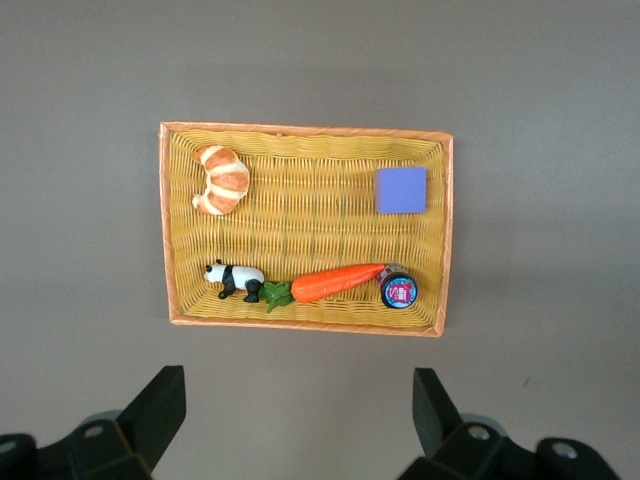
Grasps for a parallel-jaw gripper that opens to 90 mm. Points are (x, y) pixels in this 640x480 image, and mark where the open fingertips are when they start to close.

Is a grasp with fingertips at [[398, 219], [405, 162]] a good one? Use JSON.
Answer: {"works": true}

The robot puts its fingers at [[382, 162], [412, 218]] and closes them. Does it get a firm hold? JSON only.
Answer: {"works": true}

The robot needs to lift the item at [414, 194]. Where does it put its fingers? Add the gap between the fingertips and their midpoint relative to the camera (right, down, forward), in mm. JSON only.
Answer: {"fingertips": [[368, 190], [428, 190]], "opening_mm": 85, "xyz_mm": [106, -76, 548]}

